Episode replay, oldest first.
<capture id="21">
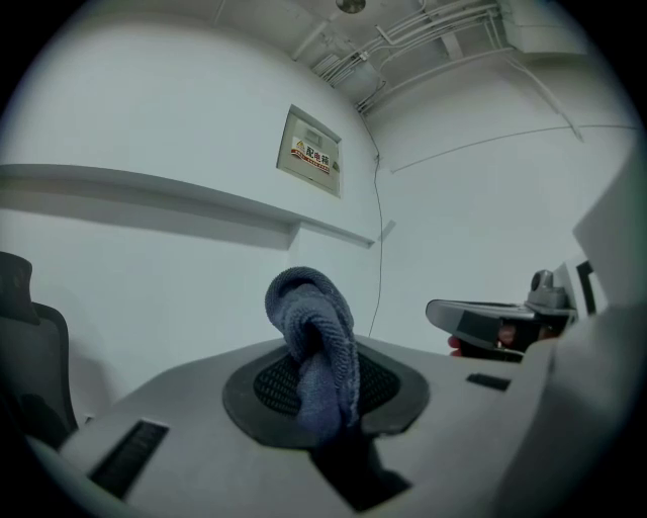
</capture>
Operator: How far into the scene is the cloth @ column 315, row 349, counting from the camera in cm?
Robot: 8.1 centimetres
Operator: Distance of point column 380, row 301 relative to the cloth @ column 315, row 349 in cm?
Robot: 121.1 centimetres
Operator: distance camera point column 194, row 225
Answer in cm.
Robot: 53.2 centimetres
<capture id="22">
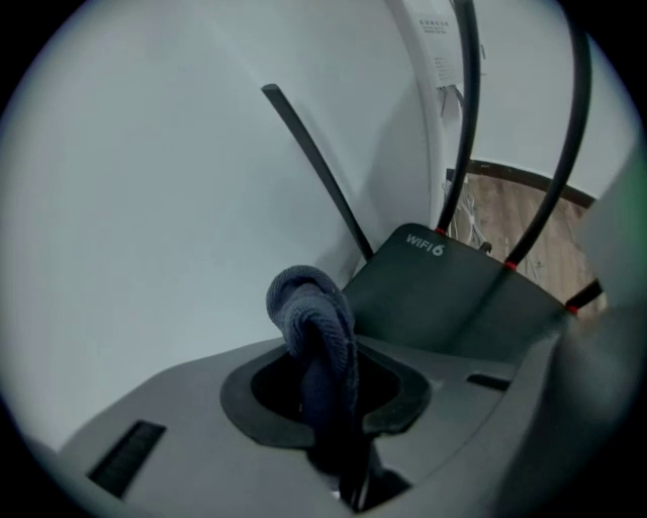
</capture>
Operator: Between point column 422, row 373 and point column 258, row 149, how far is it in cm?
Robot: 17.3 centimetres
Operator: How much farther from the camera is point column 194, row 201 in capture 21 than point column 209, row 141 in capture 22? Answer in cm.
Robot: 45.1 centimetres
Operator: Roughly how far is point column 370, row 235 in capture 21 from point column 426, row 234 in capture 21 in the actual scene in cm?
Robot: 41.7 centimetres
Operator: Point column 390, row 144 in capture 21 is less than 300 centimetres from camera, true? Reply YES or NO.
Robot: YES
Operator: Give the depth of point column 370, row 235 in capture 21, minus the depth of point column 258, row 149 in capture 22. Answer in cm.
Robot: 101.8 centimetres
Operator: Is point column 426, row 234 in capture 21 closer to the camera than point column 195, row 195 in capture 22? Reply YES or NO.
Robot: NO
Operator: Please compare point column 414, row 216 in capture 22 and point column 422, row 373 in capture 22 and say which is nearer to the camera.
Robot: point column 422, row 373 in capture 22
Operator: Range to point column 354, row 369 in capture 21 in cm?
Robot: 7.2 centimetres
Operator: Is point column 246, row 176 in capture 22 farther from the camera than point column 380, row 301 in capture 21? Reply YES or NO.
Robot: NO
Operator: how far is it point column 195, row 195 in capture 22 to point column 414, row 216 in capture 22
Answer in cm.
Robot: 20.2 centimetres
